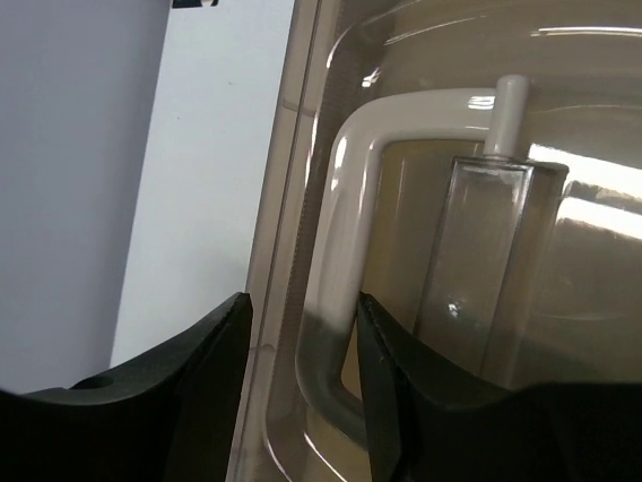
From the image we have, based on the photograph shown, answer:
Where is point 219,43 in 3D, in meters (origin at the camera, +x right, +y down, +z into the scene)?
(-0.124, -0.242, 0.548)

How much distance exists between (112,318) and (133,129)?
31.5cm

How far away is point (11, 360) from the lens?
64.2 centimetres

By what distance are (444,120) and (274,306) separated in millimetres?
108

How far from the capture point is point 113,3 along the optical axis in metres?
0.60

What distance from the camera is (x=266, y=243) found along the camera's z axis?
0.19m

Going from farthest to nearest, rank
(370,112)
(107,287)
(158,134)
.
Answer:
1. (107,287)
2. (158,134)
3. (370,112)

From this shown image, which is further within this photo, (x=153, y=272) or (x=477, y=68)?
(x=153, y=272)

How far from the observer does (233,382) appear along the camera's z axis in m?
0.12

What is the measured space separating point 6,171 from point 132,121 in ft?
0.59

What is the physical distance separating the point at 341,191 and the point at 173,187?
508 millimetres

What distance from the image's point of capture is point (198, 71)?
0.57 meters

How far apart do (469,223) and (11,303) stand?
0.70m

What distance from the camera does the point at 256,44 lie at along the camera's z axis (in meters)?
0.51

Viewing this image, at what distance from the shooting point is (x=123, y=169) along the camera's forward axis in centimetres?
67.7

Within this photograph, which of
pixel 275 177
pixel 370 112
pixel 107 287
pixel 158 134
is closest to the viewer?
pixel 370 112

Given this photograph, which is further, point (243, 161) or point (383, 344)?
point (243, 161)

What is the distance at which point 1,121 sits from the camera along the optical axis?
548mm

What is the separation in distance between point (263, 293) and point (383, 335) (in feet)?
0.32

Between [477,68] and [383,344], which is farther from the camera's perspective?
[477,68]

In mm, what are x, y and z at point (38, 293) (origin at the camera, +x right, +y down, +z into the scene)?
(-413, 77, 642)

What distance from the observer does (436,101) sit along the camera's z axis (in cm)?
13.1

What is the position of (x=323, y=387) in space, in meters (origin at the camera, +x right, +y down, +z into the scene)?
(0.001, 0.050, 0.149)
